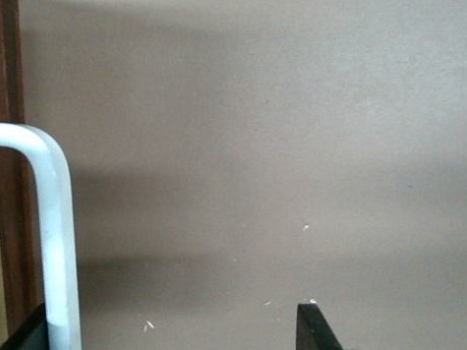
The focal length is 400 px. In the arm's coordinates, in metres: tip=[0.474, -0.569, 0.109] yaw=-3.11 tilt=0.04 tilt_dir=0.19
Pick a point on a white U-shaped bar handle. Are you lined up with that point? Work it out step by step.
White U-shaped bar handle: pixel (57, 266)
Spot straight below the gripper: (197, 248)
Gap right in the picture ~ -0.036 m
Gap up in the picture ~ 0.037 m, after correcting for the viewing angle (in raw pixels, the point is below the landing spot)
Picture right, in the arm's axes = (cos(yaw), sin(yaw)) = (cos(-3.11), sin(-3.11)) = (-1.000, -0.032)
Picture up, in the arm's axes = (-sin(yaw), cos(yaw)) = (0.032, -1.000)
Move = gap right * picture right + gap up * picture up = -0.036 * (-1.000, -0.032) + 0.037 * (0.032, -1.000) = (0.037, -0.036) m
Target = tip + move = (0.474, -0.569) + (0.037, -0.036) = (0.511, -0.605) m
Distance to move = sqrt(0.037**2 + (-0.036)**2) = 0.052 m
Lined up (within 0.02 m)? 0.052 >= 0.02, so no
